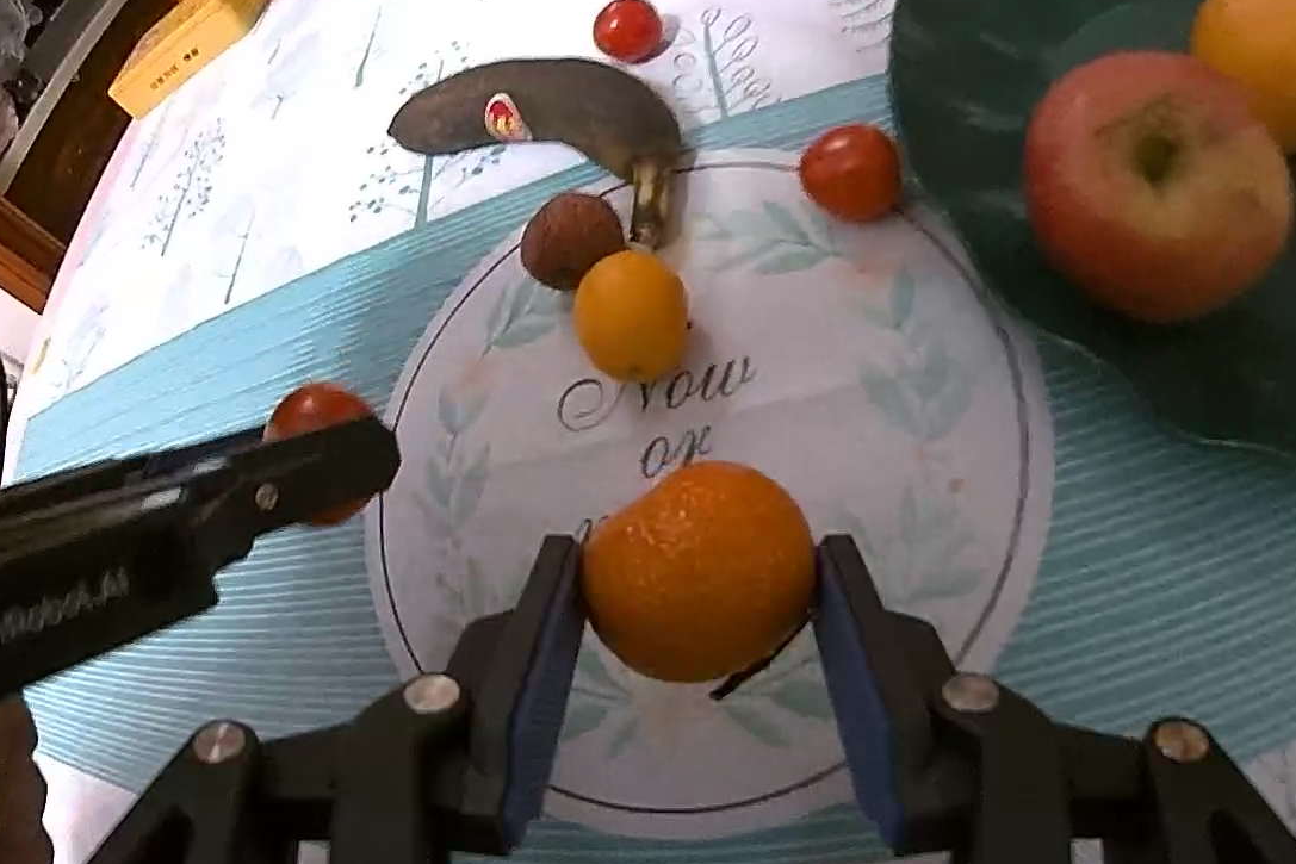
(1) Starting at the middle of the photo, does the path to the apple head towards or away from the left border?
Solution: away from
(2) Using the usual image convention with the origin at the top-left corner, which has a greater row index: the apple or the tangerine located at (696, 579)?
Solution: the tangerine
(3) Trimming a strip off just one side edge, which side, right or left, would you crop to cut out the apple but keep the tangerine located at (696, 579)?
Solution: right
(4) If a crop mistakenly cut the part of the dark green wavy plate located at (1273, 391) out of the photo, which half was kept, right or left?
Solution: left
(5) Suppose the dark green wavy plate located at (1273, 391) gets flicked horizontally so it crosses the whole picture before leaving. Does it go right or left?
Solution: left
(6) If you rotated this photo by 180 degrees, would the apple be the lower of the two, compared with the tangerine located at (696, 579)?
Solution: yes
